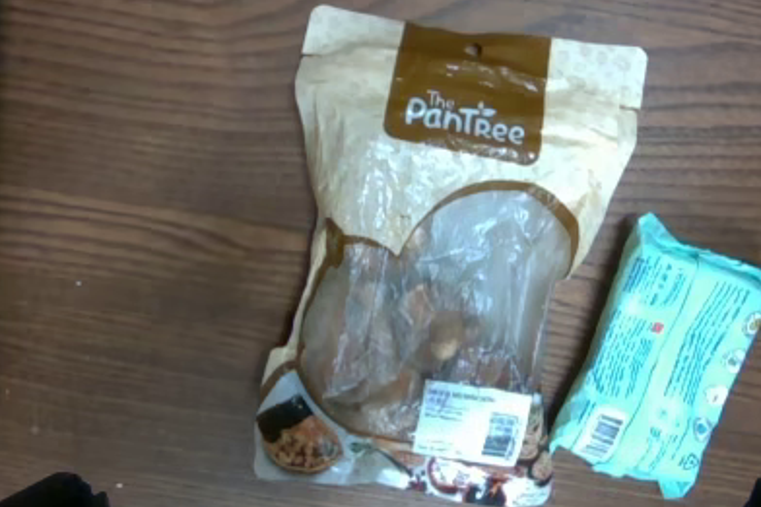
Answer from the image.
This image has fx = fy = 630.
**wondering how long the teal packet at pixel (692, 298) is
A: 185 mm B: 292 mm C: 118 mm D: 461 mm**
C

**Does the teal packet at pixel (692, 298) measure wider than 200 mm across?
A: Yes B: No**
B

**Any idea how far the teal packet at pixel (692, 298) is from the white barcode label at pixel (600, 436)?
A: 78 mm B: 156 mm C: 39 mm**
A

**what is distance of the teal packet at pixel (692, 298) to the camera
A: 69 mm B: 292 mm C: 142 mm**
B

